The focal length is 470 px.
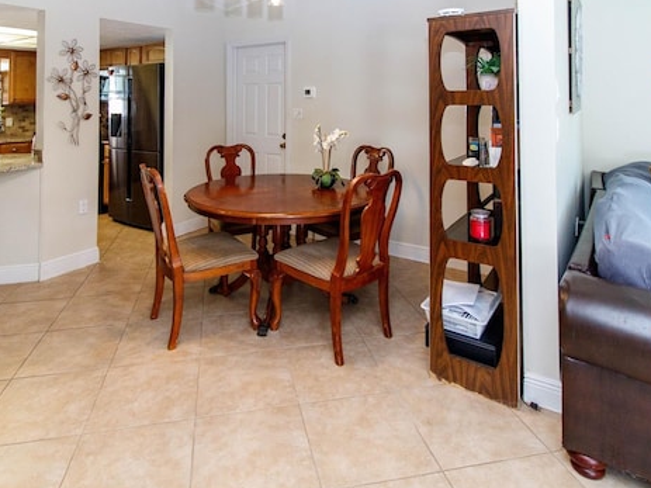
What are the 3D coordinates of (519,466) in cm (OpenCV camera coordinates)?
(67, 77, 172)

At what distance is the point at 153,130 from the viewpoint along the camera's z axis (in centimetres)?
481

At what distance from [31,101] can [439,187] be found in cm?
615

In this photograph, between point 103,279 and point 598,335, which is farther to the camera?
point 103,279

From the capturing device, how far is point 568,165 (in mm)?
2572

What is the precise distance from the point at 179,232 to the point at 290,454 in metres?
3.65

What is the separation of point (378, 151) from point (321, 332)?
1734 mm

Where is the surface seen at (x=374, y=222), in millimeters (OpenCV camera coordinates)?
(240, -107, 2393)

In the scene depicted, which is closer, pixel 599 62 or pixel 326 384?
pixel 326 384

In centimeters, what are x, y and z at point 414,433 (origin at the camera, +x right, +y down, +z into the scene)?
(34, 73, 187)

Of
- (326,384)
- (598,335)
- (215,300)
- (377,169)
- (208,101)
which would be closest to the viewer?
(598,335)

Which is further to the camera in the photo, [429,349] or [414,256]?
[414,256]

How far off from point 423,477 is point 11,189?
336 cm

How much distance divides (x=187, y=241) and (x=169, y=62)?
8.27ft

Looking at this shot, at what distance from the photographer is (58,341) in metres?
2.51

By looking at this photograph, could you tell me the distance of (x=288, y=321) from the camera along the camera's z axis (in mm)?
2897

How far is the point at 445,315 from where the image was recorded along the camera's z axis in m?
2.20

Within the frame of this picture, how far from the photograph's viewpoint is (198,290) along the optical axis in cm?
338

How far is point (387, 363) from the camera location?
242 centimetres

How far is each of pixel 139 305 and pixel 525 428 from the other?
2321 mm

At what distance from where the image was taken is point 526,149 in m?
1.93

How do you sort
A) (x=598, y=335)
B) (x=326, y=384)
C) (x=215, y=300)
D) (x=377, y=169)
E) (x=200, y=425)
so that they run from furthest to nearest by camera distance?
(x=377, y=169) → (x=215, y=300) → (x=326, y=384) → (x=200, y=425) → (x=598, y=335)

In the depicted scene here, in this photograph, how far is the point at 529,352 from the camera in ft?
6.76
